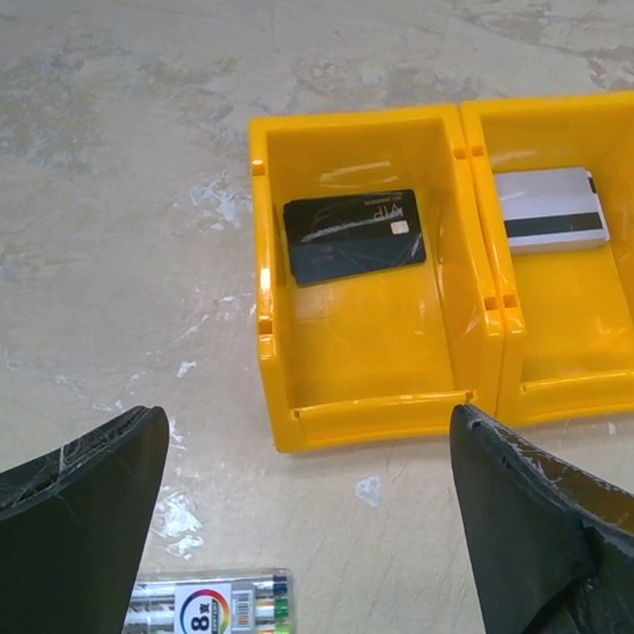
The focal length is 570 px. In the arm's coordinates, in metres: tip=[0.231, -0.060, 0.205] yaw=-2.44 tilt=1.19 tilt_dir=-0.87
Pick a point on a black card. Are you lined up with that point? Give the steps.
Black card: pixel (353, 234)
Where the gripper would land if lowered vertically: (320, 483)
Error right in the image ≈ 0.019 m
Error up in the image ≈ 0.158 m
Image right, in the arm's axes = (cos(yaw), sin(yaw)) = (cos(-2.44), sin(-2.44)) = (-0.764, -0.645)
Image up, in the arm's axes = (-sin(yaw), cos(yaw)) = (0.645, -0.764)
Move = error right × image right + error up × image up = 0.019 × (-0.764, -0.645) + 0.158 × (0.645, -0.764) = (0.087, -0.133) m
Goal = tip + move = (0.231, -0.060) + (0.087, -0.133) = (0.318, -0.193) m
Distance to move = √(0.087² + (-0.133)²) = 0.159 m
Lined up (within 0.02 m)? 0.159 ≥ 0.02, so no
